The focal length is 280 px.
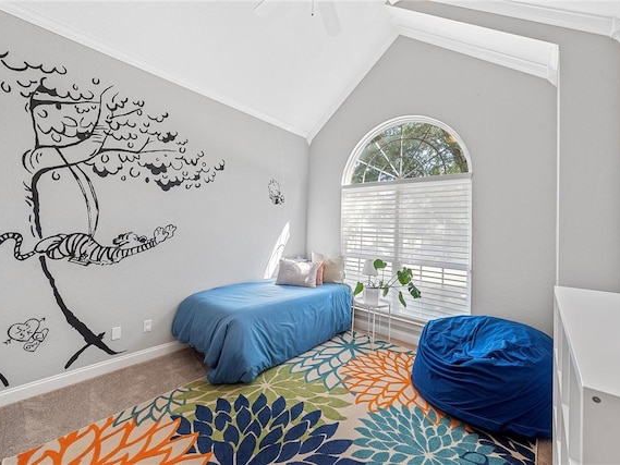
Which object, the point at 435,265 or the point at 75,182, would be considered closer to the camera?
the point at 75,182

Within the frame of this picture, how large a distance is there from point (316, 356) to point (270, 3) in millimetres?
3214

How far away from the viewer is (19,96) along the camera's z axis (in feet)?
6.81

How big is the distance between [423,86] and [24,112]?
11.6 feet

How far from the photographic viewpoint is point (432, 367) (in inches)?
82.0

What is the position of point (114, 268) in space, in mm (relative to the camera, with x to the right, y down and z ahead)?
(-1681, 311, 2517)

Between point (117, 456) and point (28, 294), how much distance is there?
135 centimetres

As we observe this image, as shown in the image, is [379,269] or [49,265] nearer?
[49,265]

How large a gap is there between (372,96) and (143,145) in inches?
105

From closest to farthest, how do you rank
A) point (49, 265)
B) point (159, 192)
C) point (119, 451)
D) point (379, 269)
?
point (119, 451)
point (49, 265)
point (159, 192)
point (379, 269)

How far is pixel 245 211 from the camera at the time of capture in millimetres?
3472

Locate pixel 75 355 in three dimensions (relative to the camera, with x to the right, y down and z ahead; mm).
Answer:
(-1861, 982, 2331)

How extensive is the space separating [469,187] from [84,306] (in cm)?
363

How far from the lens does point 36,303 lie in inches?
85.1

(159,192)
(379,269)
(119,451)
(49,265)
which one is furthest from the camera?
(379,269)

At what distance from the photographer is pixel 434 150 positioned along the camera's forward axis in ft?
10.2

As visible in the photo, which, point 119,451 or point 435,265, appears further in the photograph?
point 435,265

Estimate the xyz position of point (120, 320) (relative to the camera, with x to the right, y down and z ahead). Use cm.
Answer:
(-165, 77, 255)

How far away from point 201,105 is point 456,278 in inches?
128

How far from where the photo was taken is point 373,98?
3565 millimetres

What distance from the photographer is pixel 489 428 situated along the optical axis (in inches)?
69.2

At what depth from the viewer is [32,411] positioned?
199 cm

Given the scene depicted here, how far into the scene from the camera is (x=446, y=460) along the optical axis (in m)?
1.57
